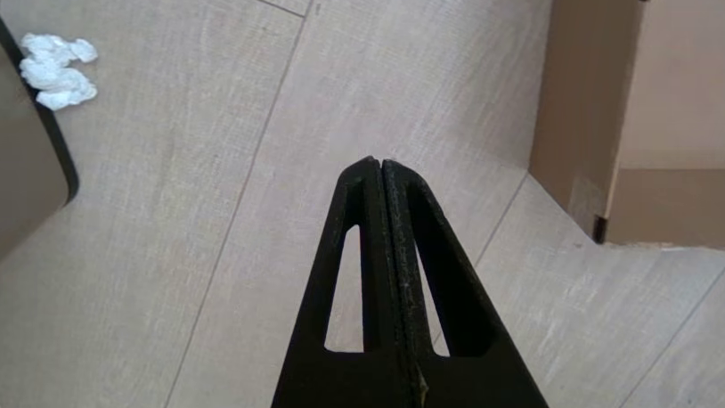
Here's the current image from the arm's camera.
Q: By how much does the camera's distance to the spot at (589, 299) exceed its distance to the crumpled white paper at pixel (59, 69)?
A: 0.12 m.
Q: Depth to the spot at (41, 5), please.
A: 0.39 m.
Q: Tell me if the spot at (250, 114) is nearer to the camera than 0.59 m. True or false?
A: True.
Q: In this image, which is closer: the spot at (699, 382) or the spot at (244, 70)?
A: The spot at (244, 70).
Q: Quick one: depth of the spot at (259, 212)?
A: 0.46 m.
